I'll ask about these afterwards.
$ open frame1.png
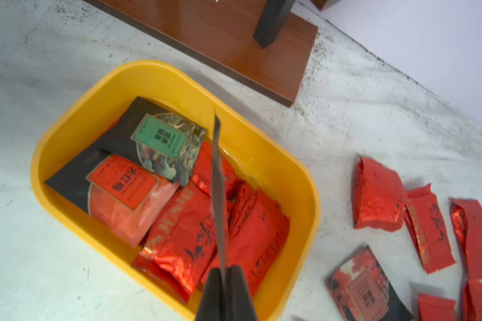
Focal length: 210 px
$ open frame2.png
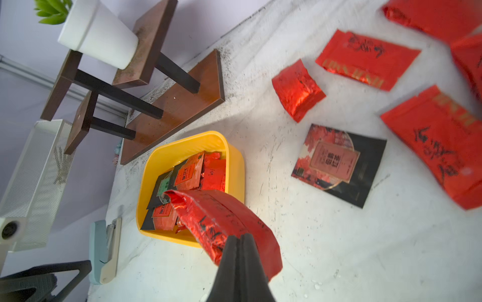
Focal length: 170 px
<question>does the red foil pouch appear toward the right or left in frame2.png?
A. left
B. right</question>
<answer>B.</answer>
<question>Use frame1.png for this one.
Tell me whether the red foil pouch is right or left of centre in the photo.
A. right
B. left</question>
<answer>A.</answer>
